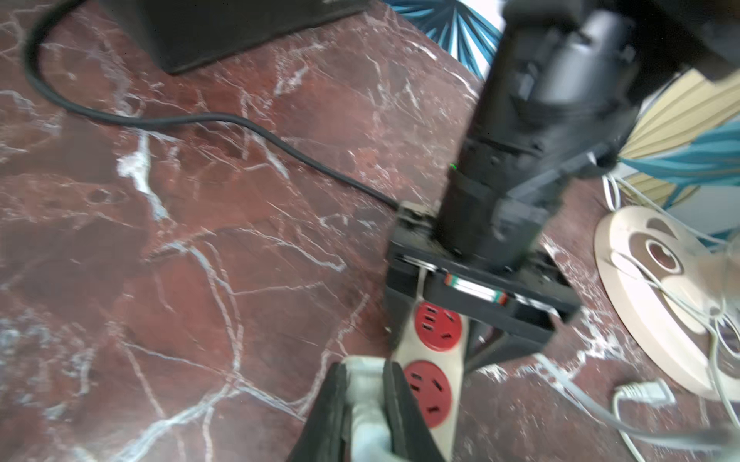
What's the 3D distance the surface at (69,434) to the surface at (350,261)?

Around 19.5cm, point to point.

please estimate depth for the surface at (280,96)

That's 29.7cm.

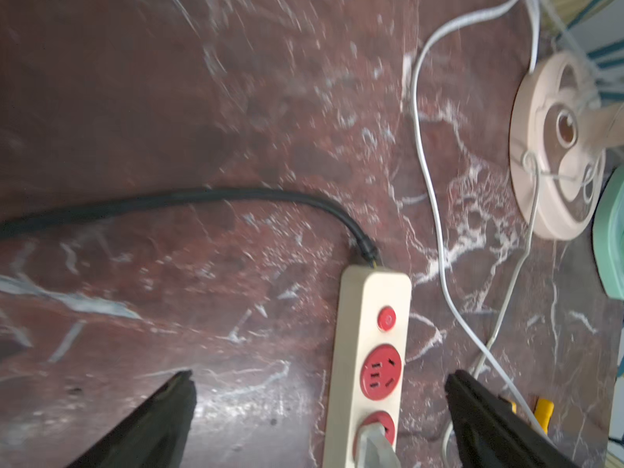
What's the 3D distance the surface at (243,378) to the surface at (317,430)?

Around 7.4cm, point to point.

please estimate depth for the surface at (135,18)

That's 14.3cm.

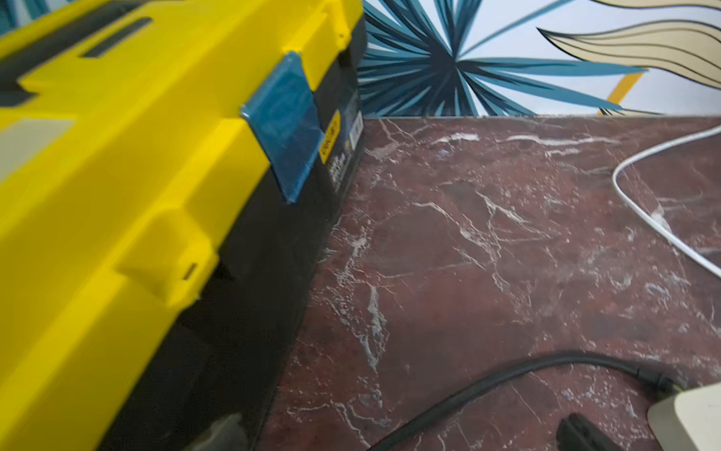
What's the 3D distance the surface at (468,210) to the surface at (158,241)?

Around 25.7cm, point to point.

please estimate depth for the surface at (288,113)

That's 20.2cm.

